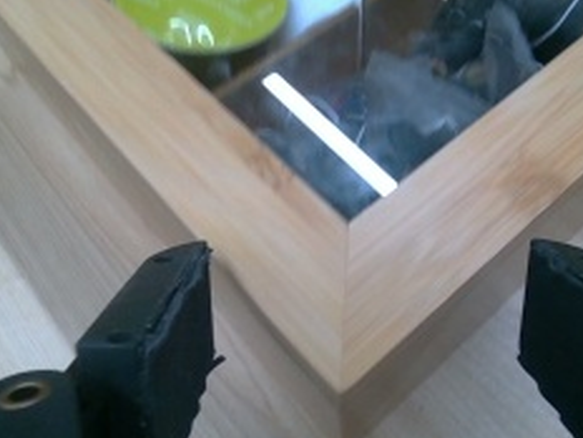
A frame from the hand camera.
**What's the z-distance of the surface at (290, 76) from the camera?**
156 millimetres

**Give me the range from the camera to the surface at (521, 200).**
109 millimetres

**camera-to-surface at (199, 13) minus camera-to-surface at (398, 177)?**
22 millimetres

**Compare the depth of the surface at (136, 18) and the surface at (21, 308). Which is farther?**
the surface at (21, 308)

**From the camera, how far is the surface at (71, 353)?**
189 millimetres

**What's the length of the vector from the surface at (71, 353) to the surface at (521, 200)?**
154 millimetres

**The surface at (136, 18) and the surface at (21, 308): distance?**
111 millimetres

